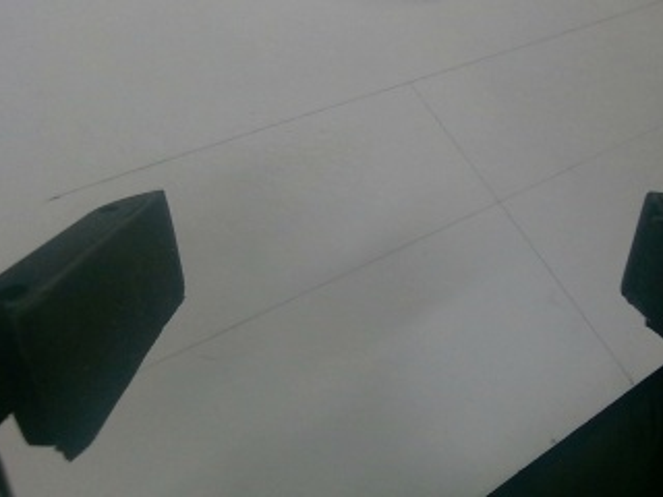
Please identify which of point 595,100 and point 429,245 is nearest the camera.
point 429,245
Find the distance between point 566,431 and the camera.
about 0.183 m
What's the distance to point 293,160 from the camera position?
about 0.235 m
